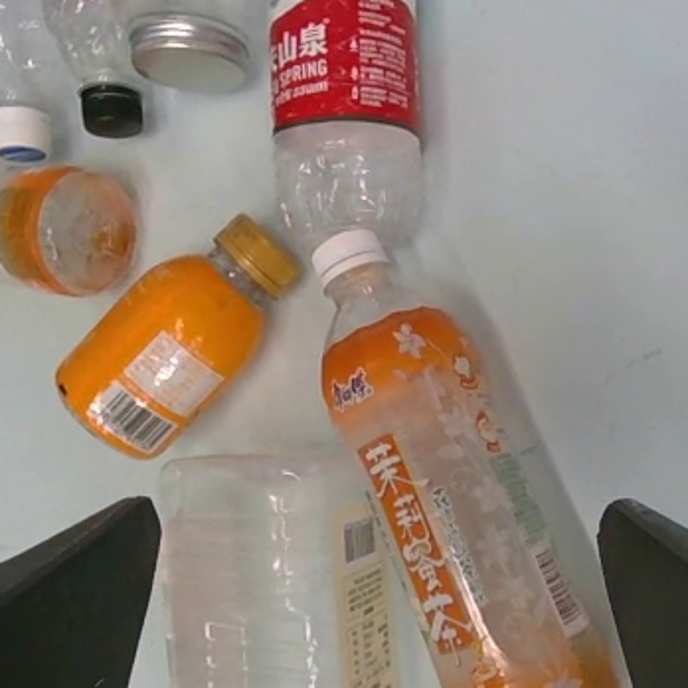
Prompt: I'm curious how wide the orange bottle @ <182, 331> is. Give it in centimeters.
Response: ~6.0 centimeters

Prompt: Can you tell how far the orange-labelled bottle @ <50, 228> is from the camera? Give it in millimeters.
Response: ~366 millimeters

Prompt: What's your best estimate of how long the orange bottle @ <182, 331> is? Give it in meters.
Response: ~0.115 meters

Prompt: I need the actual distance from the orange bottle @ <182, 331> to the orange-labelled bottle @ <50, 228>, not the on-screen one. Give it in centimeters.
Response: ~9.5 centimeters

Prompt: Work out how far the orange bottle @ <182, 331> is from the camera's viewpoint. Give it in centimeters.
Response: ~33.4 centimeters

